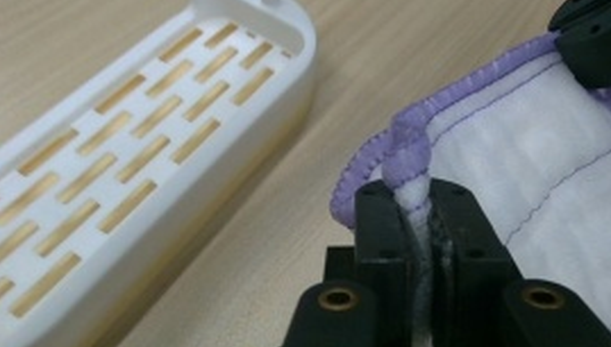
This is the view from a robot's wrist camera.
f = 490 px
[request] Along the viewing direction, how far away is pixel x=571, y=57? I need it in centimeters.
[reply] It's about 12.7 cm away.
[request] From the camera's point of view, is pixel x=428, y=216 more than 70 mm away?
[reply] yes
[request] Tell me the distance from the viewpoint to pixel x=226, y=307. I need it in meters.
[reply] About 0.159 m.
